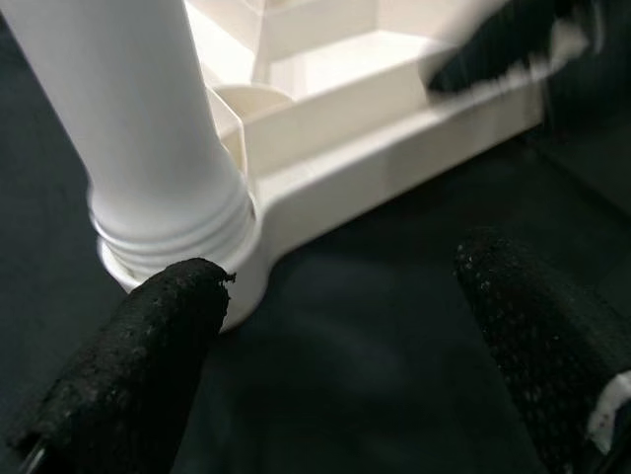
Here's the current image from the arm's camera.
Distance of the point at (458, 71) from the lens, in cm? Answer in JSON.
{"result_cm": 13.9}
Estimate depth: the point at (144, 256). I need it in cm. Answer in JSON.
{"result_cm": 11.8}
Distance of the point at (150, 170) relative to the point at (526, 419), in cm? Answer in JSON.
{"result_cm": 10.1}
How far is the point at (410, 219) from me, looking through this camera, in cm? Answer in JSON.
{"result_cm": 19.6}
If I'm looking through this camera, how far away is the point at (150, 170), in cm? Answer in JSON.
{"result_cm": 10.4}
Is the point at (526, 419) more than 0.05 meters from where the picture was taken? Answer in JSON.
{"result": true}
